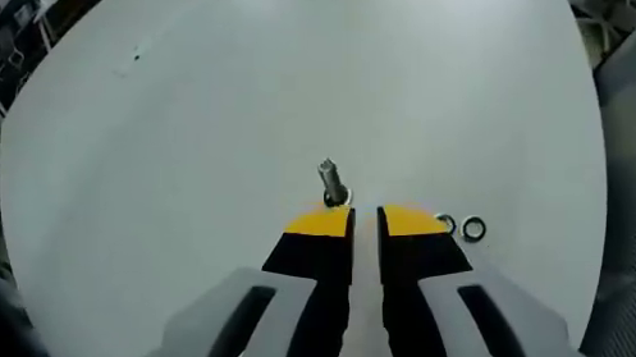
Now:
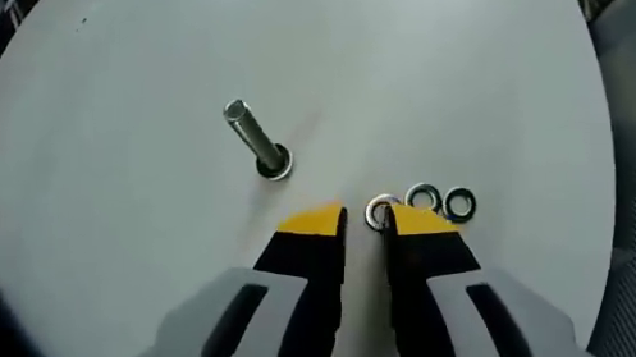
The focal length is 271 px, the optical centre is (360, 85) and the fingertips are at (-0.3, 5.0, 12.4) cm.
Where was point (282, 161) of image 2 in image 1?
[344, 196]
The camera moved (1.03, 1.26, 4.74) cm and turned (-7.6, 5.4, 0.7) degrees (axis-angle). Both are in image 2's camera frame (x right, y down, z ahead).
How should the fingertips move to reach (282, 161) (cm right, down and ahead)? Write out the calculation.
Same point in image 1: (344, 196)
Lens distortion: small
Without the rotation = (344, 196) rotated by (7.6, -5.4, -0.7) degrees = (320, 157)
Parallax in x = 320 - 282 = 38 px
Pixels from centre = 320 - 360 = -40 px
Depth = (focal length * move right - pixels from centre * move ahead) / parallax = (271 * 1.03 - (-40) * 4.74) / 38 = (279.13 - (-189.6)) / 38 = 468.73 / 38 = 12.3 cm
Right of the camera ≈ -3.8 cm
Down from the camera ≈ 3.7 cm
Offset = (right, down, depth) - fingertips = (-3.8, 3.7, 12.3) - (-0.3, 5.0, 12.4) = (-3.5, -1.3, -0.1) cm
Between the fingers? maybe
